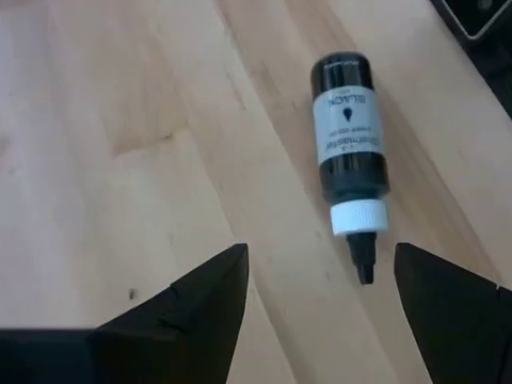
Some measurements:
Should the operator aim the camera further right or left to frame the white cap @ (358, 214) in the middle? Answer: right
If the arm's fingers were set just wide enough for the white cap @ (358, 214), would they be too narrow for the small dark bottle @ (349, 133)? Answer: yes
Which one is the better candidate to be covered up by placing the other over it, the small dark bottle @ (349, 133) or the white cap @ (358, 214)? Answer: the white cap
In a y-up frame laid over the photo, is the y component of the offset vector from the white cap @ (358, 214) toward the small dark bottle @ (349, 133) positive or negative? Answer: positive
